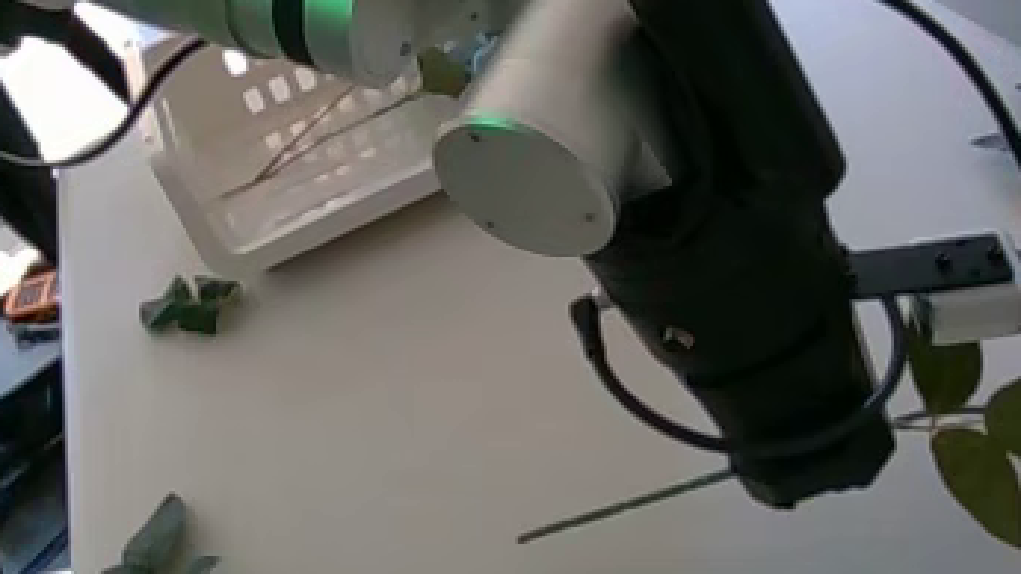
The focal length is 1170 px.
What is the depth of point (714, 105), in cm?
35.8
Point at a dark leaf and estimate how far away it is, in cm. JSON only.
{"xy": [981, 477], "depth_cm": 48.8}
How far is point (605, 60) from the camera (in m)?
0.36
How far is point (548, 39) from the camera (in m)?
0.36
